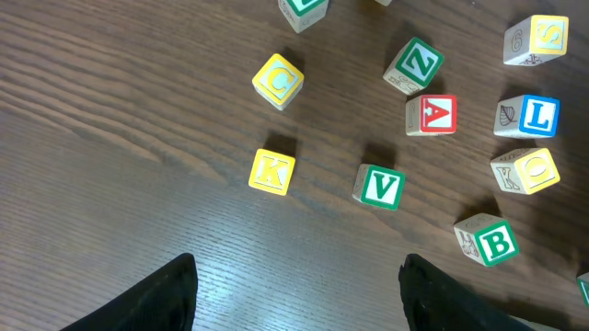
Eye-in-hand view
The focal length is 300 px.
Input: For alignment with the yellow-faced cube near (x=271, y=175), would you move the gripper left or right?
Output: left
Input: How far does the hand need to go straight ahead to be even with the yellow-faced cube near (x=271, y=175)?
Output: 130 millimeters
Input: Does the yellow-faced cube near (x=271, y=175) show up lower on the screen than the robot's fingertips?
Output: no
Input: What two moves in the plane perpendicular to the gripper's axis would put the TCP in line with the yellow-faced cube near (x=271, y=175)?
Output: left: 19 millimeters, down: 34 millimeters
